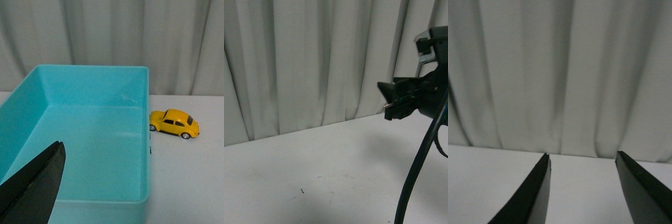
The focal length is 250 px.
Prompt: From where this photo was taken, how far away is the glossy yellow beetle toy car at (174,123)?
Response: around 473 mm

Prompt: How far laterally do the gripper fingers have to travel to be aligned with the glossy yellow beetle toy car at (174,123)?
Response: right by 64 mm

